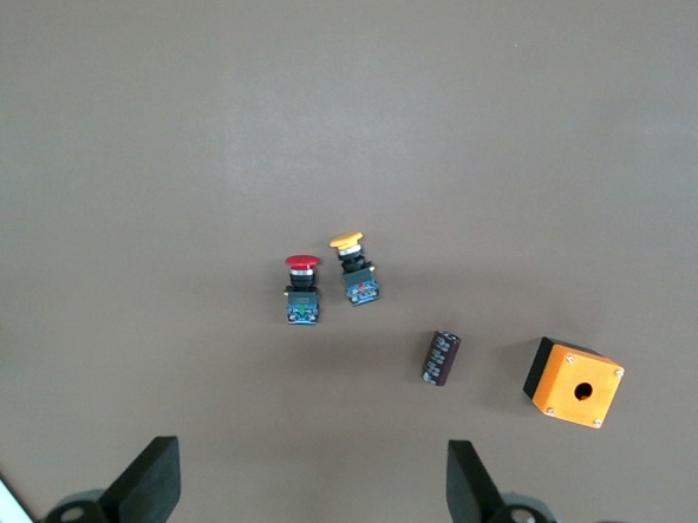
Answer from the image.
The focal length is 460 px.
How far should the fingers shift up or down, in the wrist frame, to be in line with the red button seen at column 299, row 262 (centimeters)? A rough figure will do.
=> 4 up
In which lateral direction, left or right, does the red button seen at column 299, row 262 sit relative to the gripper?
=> left
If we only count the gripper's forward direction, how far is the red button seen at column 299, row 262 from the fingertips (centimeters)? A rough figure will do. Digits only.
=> 36
